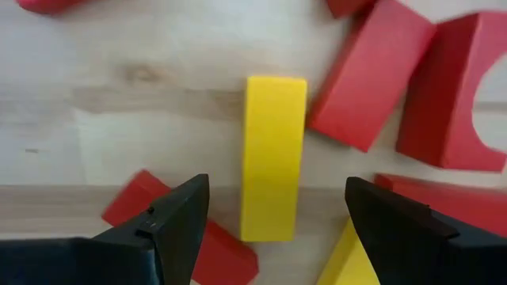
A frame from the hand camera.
1. After a 180-degree roll of the camera about its lens axis, is the yellow block at (273, 154) pictured to the left or right of the red block at (369, 83)?
Right
2. Would turning the camera left swing it away from or toward the red block at (369, 83)?
Away from
